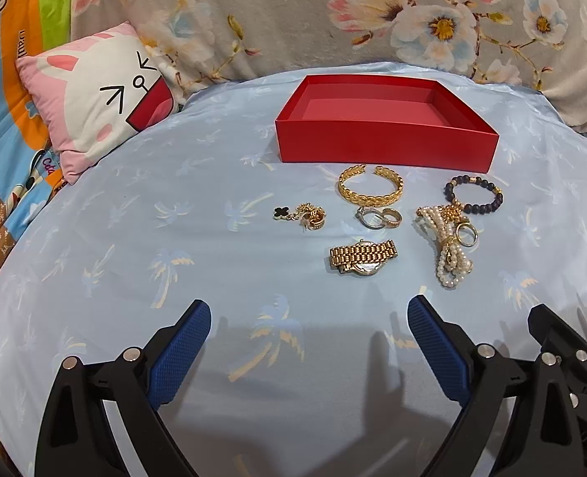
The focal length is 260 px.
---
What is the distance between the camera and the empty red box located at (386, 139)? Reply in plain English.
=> Close to 0.218 m.
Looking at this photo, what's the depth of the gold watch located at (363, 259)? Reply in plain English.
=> The depth is 0.156 m.
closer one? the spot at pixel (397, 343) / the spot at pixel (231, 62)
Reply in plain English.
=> The spot at pixel (397, 343) is nearer the lens.
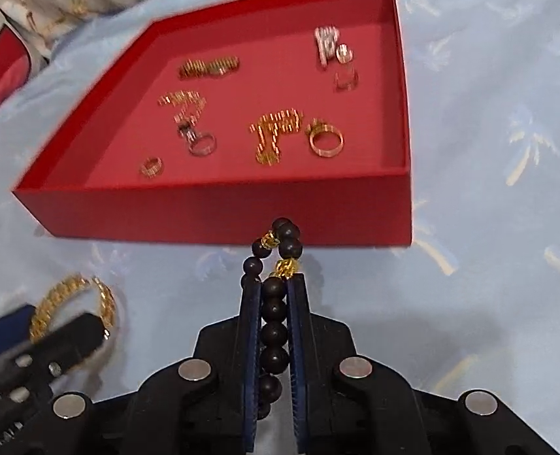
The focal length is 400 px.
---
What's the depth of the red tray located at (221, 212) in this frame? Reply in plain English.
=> It's roughly 0.189 m from the lens.
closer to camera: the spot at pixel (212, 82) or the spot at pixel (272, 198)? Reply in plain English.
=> It looks like the spot at pixel (272, 198) is nearer.
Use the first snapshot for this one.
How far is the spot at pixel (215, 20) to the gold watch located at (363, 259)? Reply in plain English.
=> Best guess: 0.617 m.
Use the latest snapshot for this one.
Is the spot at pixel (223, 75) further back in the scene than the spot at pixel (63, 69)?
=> no
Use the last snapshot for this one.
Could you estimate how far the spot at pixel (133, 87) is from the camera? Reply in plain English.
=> Maybe 0.340 m.
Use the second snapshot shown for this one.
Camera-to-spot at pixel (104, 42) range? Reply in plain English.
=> Maybe 0.440 m.
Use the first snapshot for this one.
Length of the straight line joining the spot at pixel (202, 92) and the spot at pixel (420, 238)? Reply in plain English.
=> Approximately 0.632 m.
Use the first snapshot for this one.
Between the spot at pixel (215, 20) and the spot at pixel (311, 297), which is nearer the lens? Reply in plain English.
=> I'd say the spot at pixel (311, 297).
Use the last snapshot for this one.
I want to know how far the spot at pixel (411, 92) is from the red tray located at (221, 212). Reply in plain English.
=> Just about 0.158 m.
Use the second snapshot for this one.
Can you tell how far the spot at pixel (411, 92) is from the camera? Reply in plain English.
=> It's roughly 0.254 m from the lens.
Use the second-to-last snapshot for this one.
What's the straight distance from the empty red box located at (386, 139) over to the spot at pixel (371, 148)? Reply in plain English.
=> approx 0.017 m
